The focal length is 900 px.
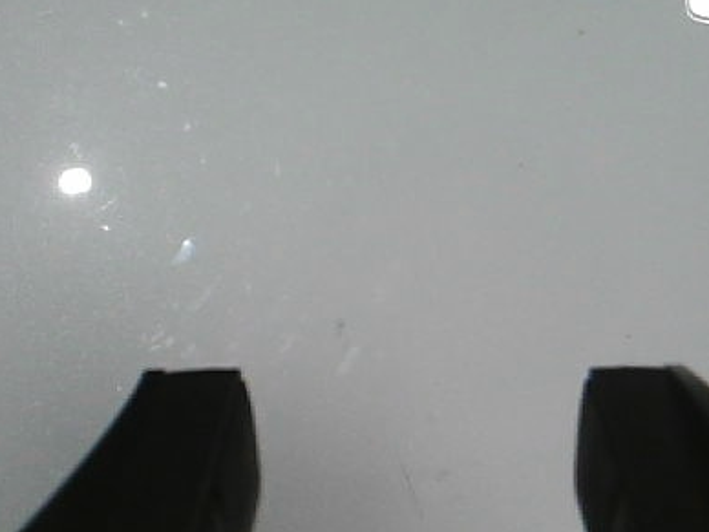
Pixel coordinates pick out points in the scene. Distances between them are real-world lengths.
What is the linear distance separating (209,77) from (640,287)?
0.634 ft

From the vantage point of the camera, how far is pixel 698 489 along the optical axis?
9.2 centimetres

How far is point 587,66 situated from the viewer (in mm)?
396

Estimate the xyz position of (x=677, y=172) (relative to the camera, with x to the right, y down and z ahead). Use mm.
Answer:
(136, -39, 374)

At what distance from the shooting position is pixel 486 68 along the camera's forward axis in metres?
0.390

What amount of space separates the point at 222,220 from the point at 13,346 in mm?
83

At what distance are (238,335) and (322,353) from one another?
0.099 feet

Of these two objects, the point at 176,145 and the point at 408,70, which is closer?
the point at 176,145

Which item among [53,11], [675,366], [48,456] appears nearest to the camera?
[48,456]

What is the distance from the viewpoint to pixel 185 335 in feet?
1.046

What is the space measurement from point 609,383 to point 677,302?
0.831 ft

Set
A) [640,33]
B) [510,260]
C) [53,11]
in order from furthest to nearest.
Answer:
[640,33]
[53,11]
[510,260]

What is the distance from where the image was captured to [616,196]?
0.365m

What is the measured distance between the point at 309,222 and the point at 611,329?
4.75 inches

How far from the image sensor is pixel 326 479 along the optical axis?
30.1cm

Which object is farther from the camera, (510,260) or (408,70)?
(408,70)

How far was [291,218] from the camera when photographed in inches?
13.56

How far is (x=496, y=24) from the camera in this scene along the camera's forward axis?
1.319 feet

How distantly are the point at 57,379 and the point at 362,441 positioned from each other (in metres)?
0.103

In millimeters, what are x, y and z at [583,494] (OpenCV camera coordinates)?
(28, 28, 112)

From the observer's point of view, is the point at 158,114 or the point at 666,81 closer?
the point at 158,114

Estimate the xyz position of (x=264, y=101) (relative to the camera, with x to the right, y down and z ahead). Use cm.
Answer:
(-3.7, -6.8, 36.8)

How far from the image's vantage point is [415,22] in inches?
15.65
